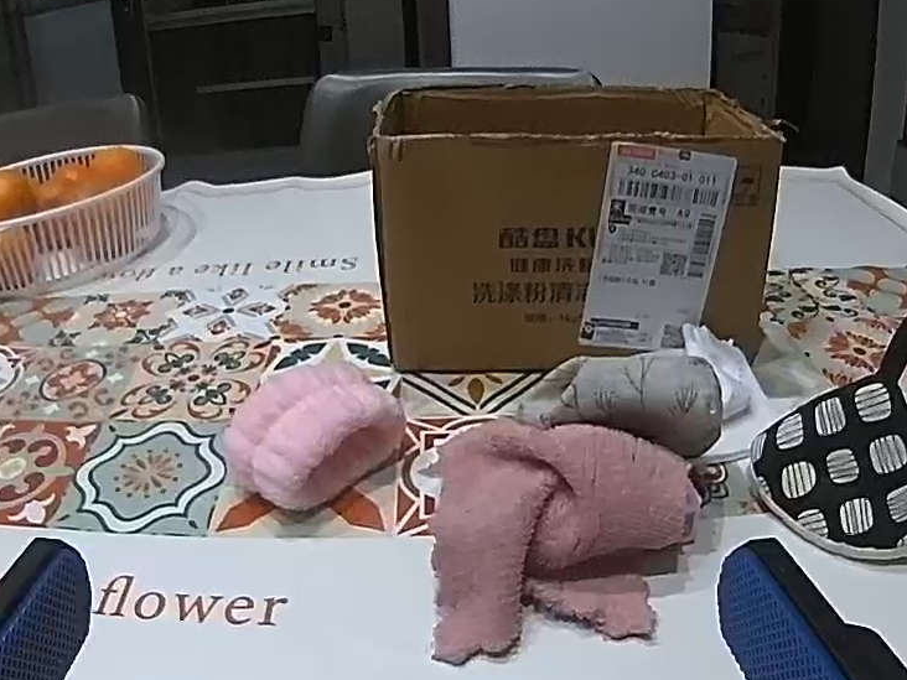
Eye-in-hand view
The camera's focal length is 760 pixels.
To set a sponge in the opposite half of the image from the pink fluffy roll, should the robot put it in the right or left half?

right

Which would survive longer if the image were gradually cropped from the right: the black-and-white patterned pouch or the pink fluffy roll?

the pink fluffy roll

